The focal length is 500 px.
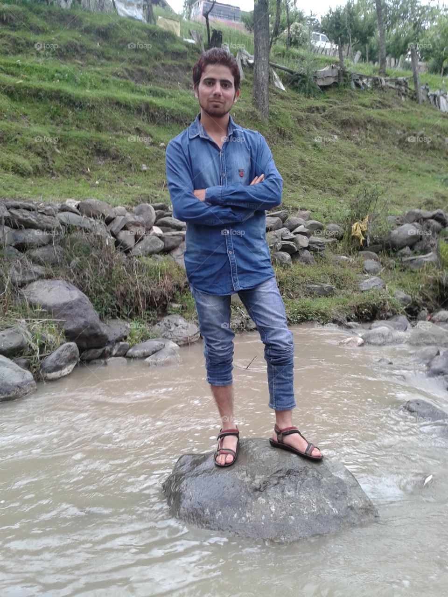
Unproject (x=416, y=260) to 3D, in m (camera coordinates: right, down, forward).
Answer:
(3.13, -0.62, 8.10)

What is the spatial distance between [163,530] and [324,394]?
210 centimetres

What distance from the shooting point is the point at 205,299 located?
2.41 meters

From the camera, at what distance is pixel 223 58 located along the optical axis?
237cm

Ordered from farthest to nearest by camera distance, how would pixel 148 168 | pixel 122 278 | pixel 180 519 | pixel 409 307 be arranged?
pixel 148 168
pixel 409 307
pixel 122 278
pixel 180 519

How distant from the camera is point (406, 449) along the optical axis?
3016mm

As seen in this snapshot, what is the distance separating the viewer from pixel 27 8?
12289mm

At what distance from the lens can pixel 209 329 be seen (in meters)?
2.41

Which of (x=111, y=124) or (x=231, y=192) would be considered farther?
(x=111, y=124)

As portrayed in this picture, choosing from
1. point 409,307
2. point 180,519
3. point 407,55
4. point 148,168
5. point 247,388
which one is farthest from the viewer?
point 407,55

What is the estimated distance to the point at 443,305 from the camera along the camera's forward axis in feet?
25.0

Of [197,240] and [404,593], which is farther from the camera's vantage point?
[197,240]

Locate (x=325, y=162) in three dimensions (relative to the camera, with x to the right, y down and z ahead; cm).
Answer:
(246, -331, 1205)

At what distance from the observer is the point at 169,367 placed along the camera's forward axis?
496 cm

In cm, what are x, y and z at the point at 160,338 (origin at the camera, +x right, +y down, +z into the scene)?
(-73, 46, 568)

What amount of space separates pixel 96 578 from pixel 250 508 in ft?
2.33

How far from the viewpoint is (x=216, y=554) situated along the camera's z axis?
6.67 ft

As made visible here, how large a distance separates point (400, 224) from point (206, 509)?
25.7 ft

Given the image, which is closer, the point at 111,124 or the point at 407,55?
the point at 111,124

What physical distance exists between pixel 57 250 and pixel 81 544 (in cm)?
432

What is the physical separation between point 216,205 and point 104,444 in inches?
69.0

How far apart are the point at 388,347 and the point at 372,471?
10.3 feet

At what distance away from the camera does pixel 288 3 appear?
844 inches
